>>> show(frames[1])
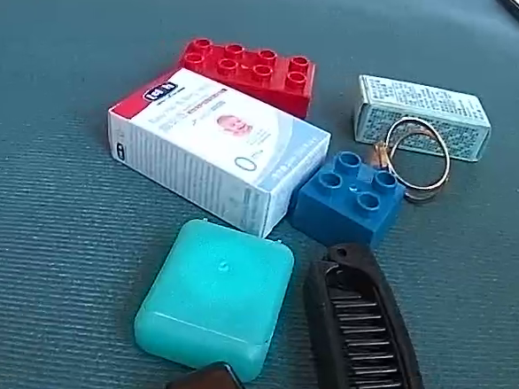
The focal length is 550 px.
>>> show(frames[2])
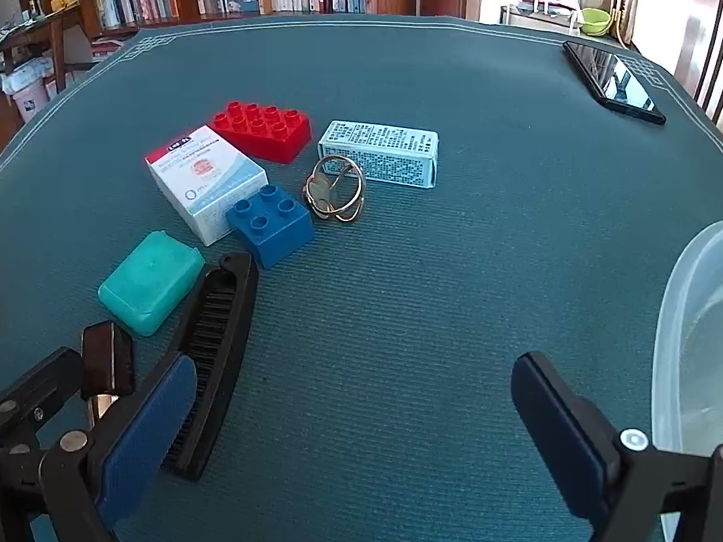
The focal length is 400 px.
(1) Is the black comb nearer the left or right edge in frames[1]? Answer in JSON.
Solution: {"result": "right"}
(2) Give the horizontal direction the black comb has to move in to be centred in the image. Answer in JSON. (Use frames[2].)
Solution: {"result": "right"}
